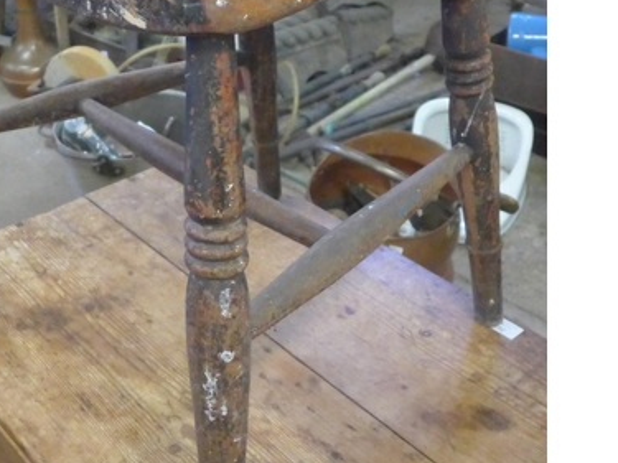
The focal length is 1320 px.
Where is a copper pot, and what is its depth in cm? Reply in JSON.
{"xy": [378, 183], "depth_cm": 219.7}
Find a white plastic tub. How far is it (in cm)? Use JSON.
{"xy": [508, 145], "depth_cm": 250.7}
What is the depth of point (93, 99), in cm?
157.4
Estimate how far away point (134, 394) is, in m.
1.465
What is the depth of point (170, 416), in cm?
143.5
